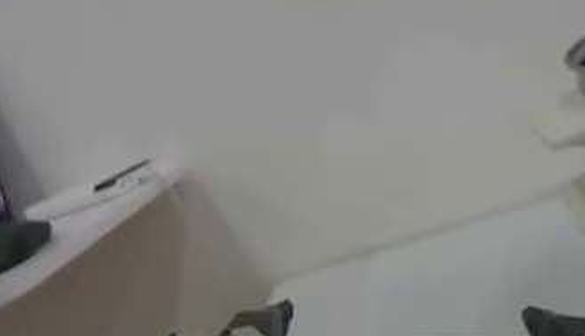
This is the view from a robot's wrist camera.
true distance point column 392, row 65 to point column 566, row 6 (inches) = 8.6
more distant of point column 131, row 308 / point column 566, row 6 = point column 131, row 308
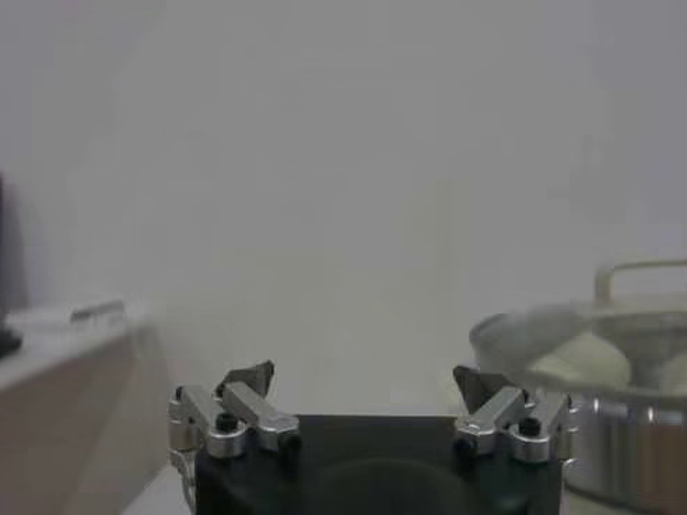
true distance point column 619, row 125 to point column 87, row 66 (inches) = 25.8
